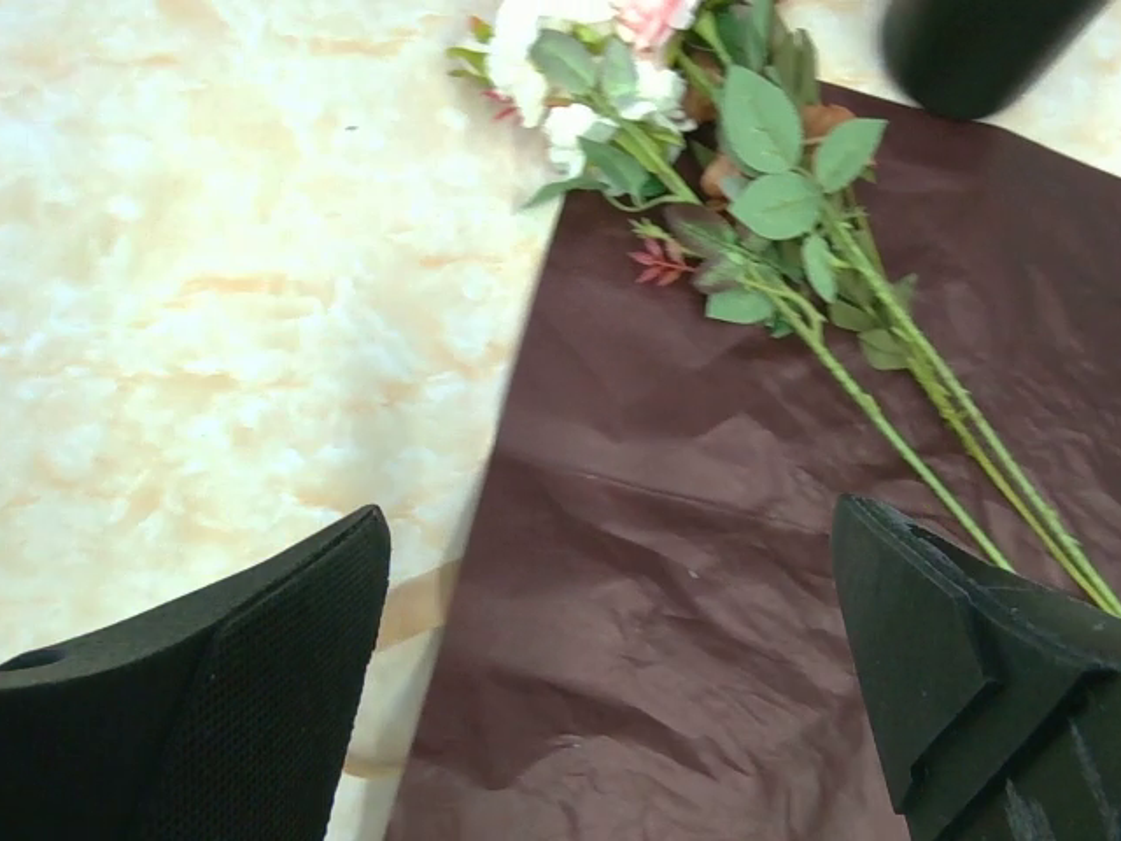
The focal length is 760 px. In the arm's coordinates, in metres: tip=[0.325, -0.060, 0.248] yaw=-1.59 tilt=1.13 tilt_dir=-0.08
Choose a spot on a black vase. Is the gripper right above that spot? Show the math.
Black vase: at (978, 44)
Where the gripper would land: (559, 578)
Offset right in the picture ≈ 0.215 m
Offset up in the picture ≈ 0.277 m
Picture right, in the arm's axes = (cos(yaw), sin(yaw)) = (cos(-1.59), sin(-1.59)) = (-0.019, -1.000)
Picture up, in the arm's axes = (-sin(yaw), cos(yaw)) = (1.000, -0.019)
Move = offset right × picture right + offset up × picture up = 0.215 × (-0.019, -1.000) + 0.277 × (1.000, -0.019) = (0.273, -0.220) m
New position = tip + move = (0.325, -0.060) + (0.273, -0.220) = (0.598, -0.280) m
Distance to move = √(0.273² + (-0.220)²) = 0.351 m
Lined up (within 0.02 m)? 0.351 ≥ 0.02, so no
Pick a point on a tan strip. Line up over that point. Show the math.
Tan strip: at (412, 605)
Where the gripper would land: (559, 578)
Offset right in the picture ≈ -0.069 m
Offset up in the picture ≈ -0.012 m
Picture right, in the arm's axes = (cos(yaw), sin(yaw)) = (cos(-1.59), sin(-1.59)) = (-0.019, -1.000)
Picture up, in the arm's axes = (-sin(yaw), cos(yaw)) = (1.000, -0.019)
Move = offset right × picture right + offset up × picture up = -0.069 × (-0.019, -1.000) + (-0.012) × (1.000, -0.019) = (-0.011, 0.069) m
New position = tip + move = (0.325, -0.060) + (-0.011, 0.069) = (0.314, 0.009) m
Distance to move = √((-0.011)² + 0.069²) = 0.070 m
Lined up to begin with (within 0.02 m)? 0.070 ≥ 0.02, so no
